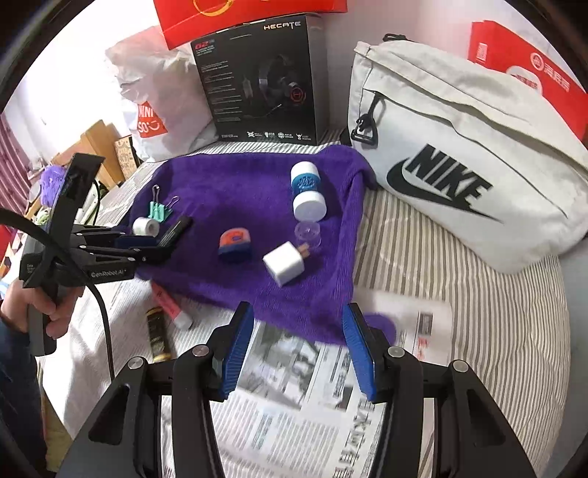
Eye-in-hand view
How far is the point at 456,322 from me, looking through this camera? [centimetres] Digits only.
Answer: 17.6
Of the charger at 284,263 and the black headset box at 261,81, which has the smaller depth?
Answer: charger
Find the real distance, not the image one, between the charger at 284,263 and the Nike bag at 459,157. [centimetres] Digits only.
Answer: 20.2
Under 50 cm from the camera, the point at 204,241?
Answer: Yep.
Depth-wise, which is further back, the pink tube at 167,305 or the Nike bag at 459,157?
Answer: pink tube
what is distance of the point at 198,235 to the camera
[centimetres] Digits only.
Answer: 26.8
